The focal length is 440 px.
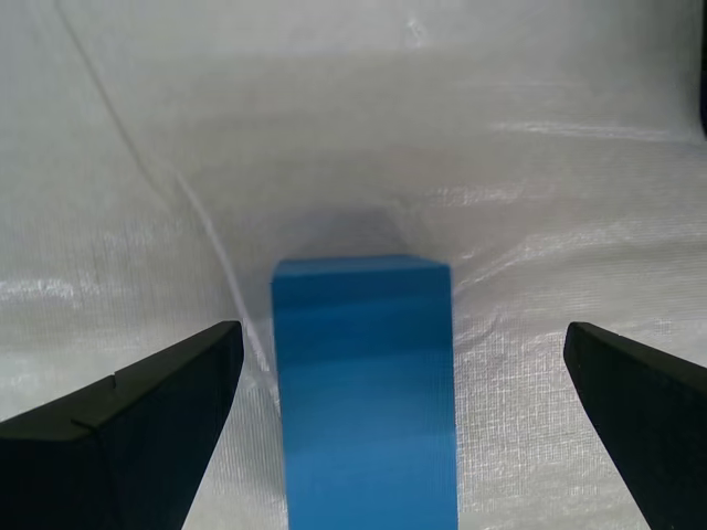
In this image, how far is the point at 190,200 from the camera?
0.121 metres

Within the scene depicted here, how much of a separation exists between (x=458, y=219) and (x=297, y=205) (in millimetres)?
50

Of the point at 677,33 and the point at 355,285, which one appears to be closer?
the point at 355,285

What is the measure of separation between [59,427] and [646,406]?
0.095m

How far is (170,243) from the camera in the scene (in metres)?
0.121

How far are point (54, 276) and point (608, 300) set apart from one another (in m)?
0.169

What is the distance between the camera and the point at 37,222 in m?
0.114

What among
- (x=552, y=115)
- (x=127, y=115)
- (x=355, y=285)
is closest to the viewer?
(x=355, y=285)

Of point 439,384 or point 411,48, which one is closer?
point 439,384

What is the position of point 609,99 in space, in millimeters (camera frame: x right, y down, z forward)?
(80, -55, 139)

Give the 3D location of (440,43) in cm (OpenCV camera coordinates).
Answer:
(2.3, -6.7, 12.9)

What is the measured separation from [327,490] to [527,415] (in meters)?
0.080

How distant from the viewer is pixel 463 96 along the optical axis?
0.432ft

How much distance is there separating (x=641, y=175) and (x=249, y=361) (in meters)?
0.140

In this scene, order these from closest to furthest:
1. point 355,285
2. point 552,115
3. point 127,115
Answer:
1. point 355,285
2. point 127,115
3. point 552,115

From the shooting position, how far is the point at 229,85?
120 millimetres

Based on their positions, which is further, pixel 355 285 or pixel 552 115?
pixel 552 115

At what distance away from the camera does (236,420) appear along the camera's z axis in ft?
0.428

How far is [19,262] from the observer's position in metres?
0.115

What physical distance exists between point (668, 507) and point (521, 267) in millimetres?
77

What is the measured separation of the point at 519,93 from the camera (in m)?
0.134

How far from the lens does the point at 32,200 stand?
114 millimetres

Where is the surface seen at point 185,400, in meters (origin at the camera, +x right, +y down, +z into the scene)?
(-0.032, 0.024, 0.078)
